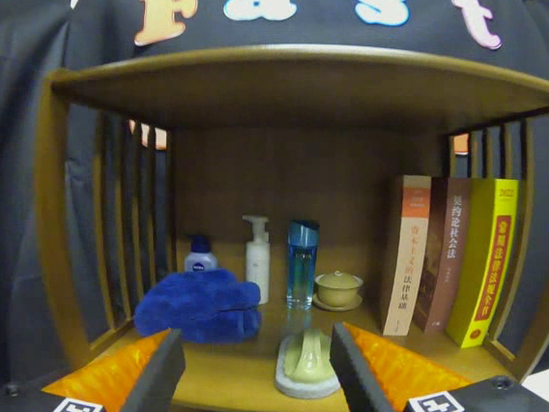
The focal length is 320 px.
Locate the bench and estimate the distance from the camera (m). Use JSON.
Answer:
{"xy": [243, 374], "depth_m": 0.344}

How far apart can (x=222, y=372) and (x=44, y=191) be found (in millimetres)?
325

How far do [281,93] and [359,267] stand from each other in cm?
41.7

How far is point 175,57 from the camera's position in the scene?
0.838ft

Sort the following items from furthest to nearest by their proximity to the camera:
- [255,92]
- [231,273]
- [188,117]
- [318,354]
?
[231,273] → [188,117] → [255,92] → [318,354]

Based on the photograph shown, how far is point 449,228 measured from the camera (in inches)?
16.46

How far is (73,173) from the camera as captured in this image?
909 millimetres

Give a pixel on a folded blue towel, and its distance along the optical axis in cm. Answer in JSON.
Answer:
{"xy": [199, 307], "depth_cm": 42.3}

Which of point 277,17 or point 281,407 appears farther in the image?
point 277,17

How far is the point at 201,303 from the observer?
424mm

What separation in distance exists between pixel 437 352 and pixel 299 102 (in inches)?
17.99

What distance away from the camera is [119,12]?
0.923 meters

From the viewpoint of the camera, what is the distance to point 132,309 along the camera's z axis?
44.9cm

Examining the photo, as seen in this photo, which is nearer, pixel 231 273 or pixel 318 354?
pixel 318 354

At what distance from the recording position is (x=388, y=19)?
877 millimetres

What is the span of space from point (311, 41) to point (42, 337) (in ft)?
4.788

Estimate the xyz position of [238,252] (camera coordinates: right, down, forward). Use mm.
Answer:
(-72, 108, 629)

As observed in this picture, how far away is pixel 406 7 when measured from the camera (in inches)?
34.06

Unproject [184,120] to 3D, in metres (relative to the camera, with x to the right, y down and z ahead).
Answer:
(-0.152, -0.169, 0.508)
